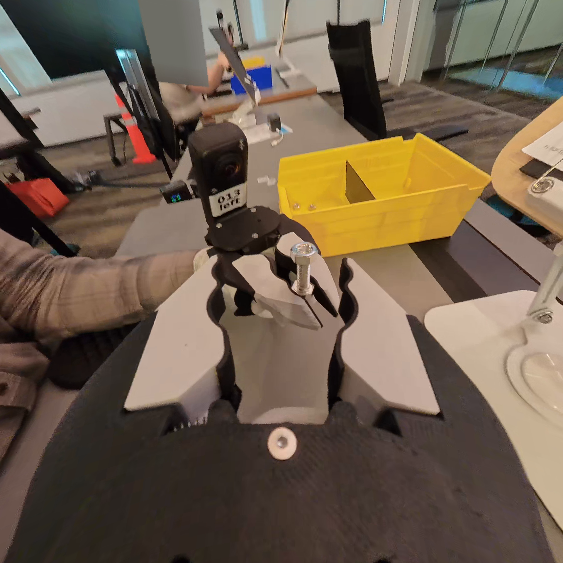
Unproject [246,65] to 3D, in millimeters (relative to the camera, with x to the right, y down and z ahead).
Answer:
(-303, -1869, 2044)

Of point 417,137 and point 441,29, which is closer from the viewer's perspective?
point 417,137

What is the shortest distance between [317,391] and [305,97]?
1758 millimetres

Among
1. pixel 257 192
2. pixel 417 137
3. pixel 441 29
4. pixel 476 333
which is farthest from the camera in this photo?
pixel 441 29

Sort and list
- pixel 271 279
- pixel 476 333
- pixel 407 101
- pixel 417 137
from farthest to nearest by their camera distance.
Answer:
pixel 407 101
pixel 417 137
pixel 476 333
pixel 271 279

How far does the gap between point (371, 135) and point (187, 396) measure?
53.08 inches

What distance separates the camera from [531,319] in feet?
0.91

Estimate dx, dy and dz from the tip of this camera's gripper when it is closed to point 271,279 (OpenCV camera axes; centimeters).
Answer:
(-0.9, 1.3, 3.8)

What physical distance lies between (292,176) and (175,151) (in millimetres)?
1973

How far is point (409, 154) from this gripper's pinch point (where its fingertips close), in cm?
49.0

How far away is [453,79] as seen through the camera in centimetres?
375.4

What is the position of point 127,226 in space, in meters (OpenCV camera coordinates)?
(-1.361, -0.483, 2.086)

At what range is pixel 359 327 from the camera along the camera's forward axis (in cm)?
8.4

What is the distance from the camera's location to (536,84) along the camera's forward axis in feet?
9.50

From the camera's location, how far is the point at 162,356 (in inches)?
2.86

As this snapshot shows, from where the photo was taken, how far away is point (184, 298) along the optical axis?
0.10 metres

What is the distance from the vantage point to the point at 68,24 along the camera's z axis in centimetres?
243.2

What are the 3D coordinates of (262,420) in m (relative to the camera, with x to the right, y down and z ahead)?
(-0.021, 0.151, 0.257)

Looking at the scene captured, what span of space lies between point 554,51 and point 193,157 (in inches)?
249.40

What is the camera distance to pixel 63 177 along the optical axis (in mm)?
2691

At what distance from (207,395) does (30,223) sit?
0.81 meters

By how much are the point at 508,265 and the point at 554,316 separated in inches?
3.63

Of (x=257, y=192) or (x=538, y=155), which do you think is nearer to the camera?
(x=538, y=155)

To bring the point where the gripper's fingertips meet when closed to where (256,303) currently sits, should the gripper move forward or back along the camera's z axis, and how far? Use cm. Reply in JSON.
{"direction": "forward", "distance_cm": 5.1}

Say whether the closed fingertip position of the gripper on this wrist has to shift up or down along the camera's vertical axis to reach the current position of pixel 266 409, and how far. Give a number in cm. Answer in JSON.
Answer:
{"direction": "down", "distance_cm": 15.8}

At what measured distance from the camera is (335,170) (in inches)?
19.49

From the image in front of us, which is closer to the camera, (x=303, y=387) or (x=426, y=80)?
(x=303, y=387)
